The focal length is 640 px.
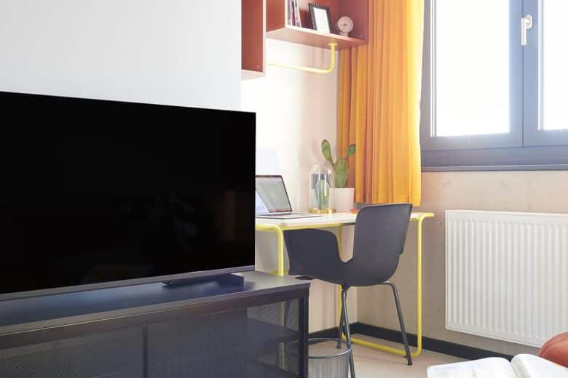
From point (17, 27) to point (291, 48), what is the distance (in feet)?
5.50

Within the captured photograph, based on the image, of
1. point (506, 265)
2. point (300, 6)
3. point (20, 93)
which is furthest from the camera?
point (300, 6)

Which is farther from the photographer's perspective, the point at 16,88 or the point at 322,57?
the point at 322,57

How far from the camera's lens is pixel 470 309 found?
302cm

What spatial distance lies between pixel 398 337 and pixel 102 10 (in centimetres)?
229

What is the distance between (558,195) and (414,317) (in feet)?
3.51

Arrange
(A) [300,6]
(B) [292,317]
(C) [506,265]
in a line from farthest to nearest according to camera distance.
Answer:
(A) [300,6], (C) [506,265], (B) [292,317]

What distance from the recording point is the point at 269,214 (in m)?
3.10

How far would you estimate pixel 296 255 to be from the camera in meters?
2.98

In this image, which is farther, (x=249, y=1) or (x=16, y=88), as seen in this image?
(x=249, y=1)

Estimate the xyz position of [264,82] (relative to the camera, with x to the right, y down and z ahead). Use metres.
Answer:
(-0.10, -0.55, 3.30)

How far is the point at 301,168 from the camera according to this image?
137 inches

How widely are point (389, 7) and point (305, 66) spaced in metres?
0.55

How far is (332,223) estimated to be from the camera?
282cm

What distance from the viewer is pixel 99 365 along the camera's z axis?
176 cm

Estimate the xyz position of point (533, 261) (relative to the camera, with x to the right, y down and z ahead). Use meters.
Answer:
(1.10, 0.32, 2.74)

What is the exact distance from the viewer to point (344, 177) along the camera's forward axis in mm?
3451

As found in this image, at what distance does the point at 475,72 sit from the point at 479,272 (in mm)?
1029

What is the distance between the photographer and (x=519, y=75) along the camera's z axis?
2.98 m

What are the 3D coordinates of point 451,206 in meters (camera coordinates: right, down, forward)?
(0.86, 0.09, 3.22)

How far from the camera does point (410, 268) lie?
3.45m

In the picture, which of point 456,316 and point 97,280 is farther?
point 456,316

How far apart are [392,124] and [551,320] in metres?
1.26
